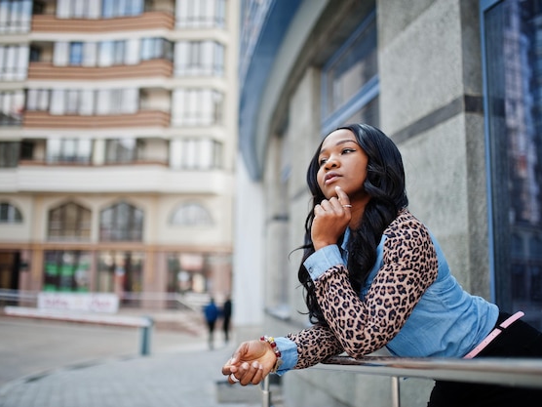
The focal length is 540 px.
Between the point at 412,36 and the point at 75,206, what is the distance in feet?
107

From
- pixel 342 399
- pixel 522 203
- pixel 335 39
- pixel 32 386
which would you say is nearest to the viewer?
pixel 522 203

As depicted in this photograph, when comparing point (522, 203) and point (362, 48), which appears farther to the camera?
point (362, 48)

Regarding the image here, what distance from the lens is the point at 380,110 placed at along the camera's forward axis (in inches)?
162

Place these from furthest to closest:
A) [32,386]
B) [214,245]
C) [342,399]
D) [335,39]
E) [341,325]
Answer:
[214,245], [32,386], [335,39], [342,399], [341,325]

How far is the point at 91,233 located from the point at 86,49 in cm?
1142

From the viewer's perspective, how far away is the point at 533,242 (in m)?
2.94

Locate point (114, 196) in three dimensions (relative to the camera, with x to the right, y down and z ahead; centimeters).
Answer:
(-965, -42, 3309)

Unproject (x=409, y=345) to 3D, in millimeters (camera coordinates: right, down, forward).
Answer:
(431, 438, 1664)

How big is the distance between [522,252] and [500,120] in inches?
30.5

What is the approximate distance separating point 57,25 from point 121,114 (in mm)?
7076

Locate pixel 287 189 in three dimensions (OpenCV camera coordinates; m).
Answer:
(0.29, -0.24, 9.58)

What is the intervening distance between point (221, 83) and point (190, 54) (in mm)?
2665

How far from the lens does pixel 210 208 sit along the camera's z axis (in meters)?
32.6

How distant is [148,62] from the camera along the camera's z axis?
32500mm

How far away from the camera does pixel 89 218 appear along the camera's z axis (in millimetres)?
33156

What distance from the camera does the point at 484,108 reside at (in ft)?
10.3

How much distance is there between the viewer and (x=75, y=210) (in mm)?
33343

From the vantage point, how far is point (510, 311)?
3.02m

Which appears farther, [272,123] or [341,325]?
[272,123]

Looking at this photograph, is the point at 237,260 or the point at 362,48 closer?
the point at 362,48

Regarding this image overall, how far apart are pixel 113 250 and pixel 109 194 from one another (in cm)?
342

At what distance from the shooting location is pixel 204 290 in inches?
1268
